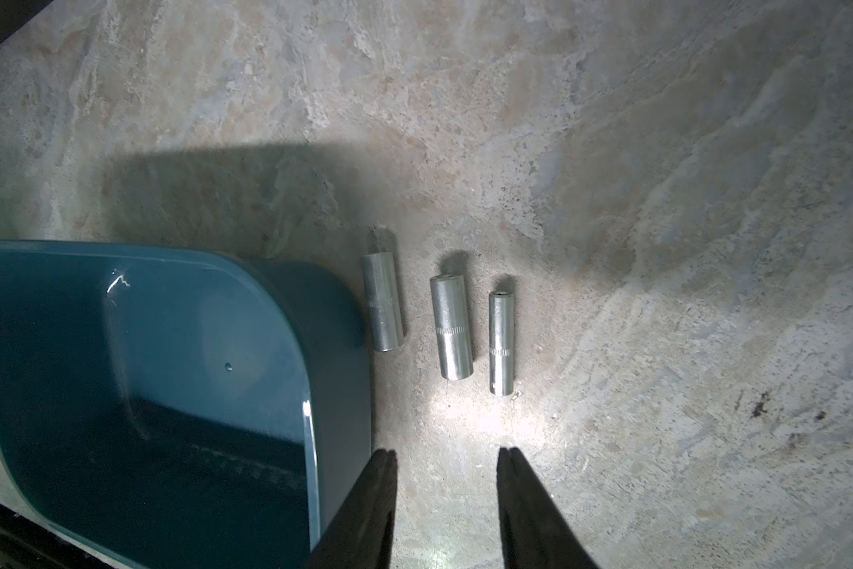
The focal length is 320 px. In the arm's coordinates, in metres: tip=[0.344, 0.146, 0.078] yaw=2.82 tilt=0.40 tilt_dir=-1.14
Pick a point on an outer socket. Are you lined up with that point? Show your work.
Outer socket: pixel (448, 284)
Spot straight below the gripper: (480, 363)
Gap right in the picture ≈ -0.014 m
Gap up in the picture ≈ 0.040 m
Picture right, in the arm's axes = (cos(yaw), sin(yaw)) = (cos(2.82), sin(2.82)) = (-0.949, 0.316)
Picture up, in the arm's axes = (-sin(yaw), cos(yaw)) = (-0.316, -0.949)
Move = gap right × picture right + gap up × picture up = -0.014 × (-0.949, 0.316) + 0.040 × (-0.316, -0.949) = (0.001, -0.042) m
New position = tip + move = (0.344, 0.146) + (0.001, -0.042) = (0.345, 0.104) m
Distance to move = √(0.001² + (-0.042)²) = 0.042 m
Lined up (within 0.02 m)? 0.042 ≥ 0.02, so no
